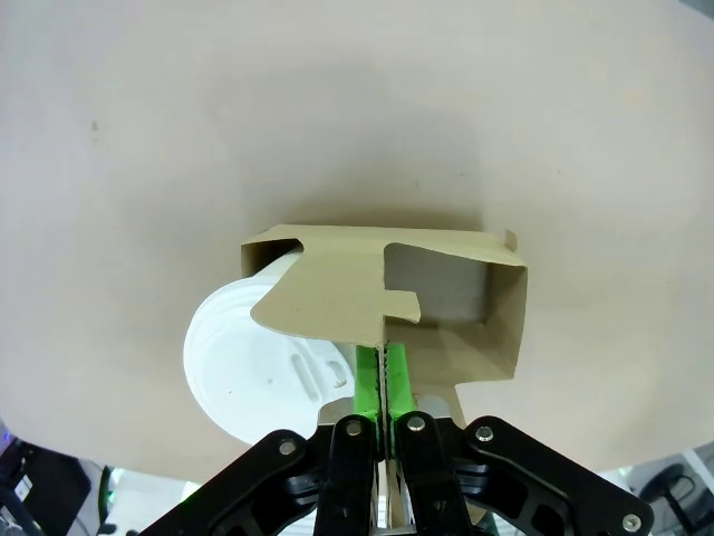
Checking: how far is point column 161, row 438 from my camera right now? around 0.422 m
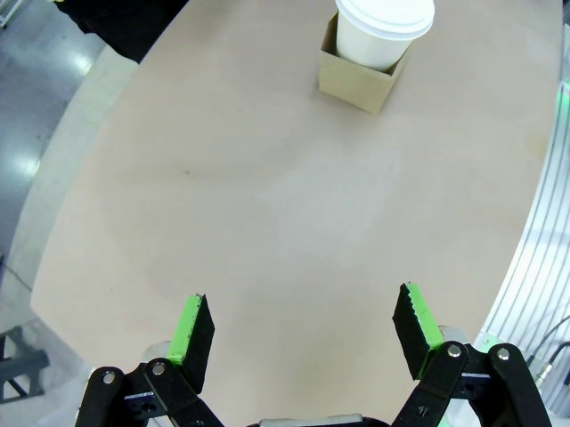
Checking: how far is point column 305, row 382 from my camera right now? around 0.360 m
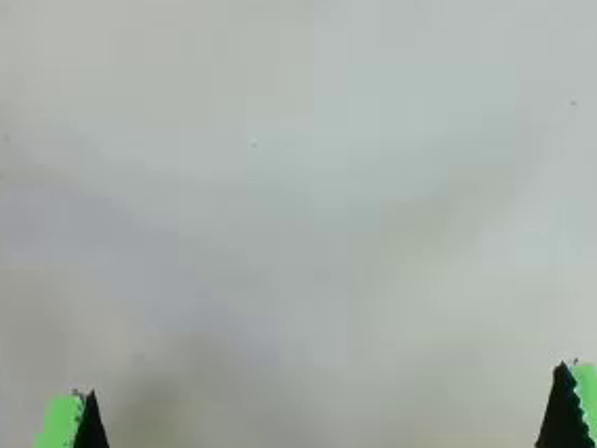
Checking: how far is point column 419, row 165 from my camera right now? around 0.236 m
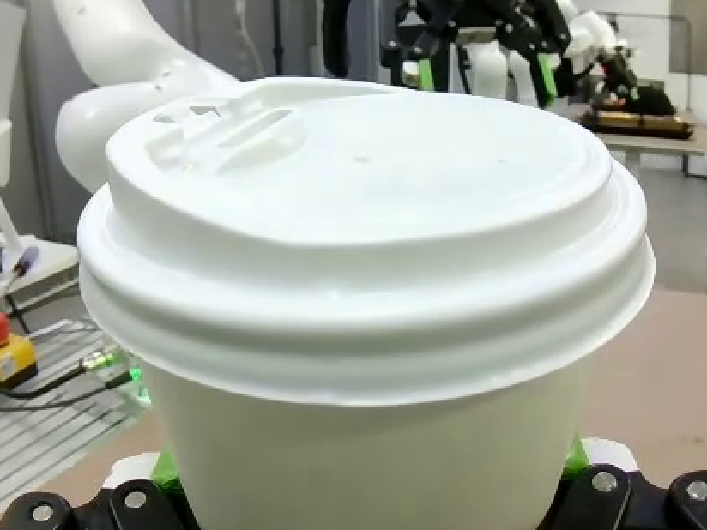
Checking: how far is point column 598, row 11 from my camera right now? around 5.586 m
